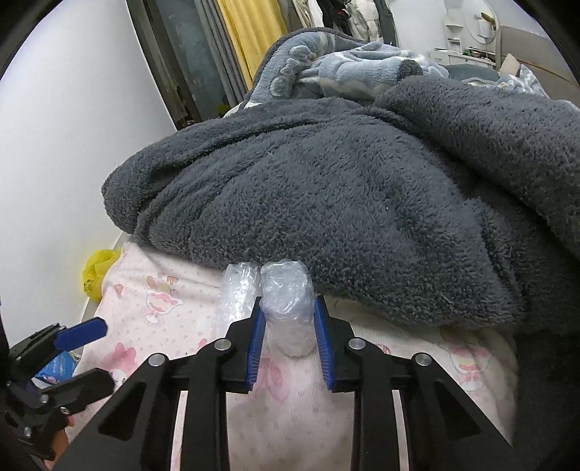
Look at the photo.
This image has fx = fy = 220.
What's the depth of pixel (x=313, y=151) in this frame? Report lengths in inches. about 7 in
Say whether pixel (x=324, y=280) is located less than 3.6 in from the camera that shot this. no
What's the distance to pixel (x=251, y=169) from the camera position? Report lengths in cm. about 18 cm
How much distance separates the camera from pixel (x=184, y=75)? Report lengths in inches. about 61 in
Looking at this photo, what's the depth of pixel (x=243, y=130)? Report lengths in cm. about 23 cm
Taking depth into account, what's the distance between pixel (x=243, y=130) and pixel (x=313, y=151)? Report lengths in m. about 0.11 m
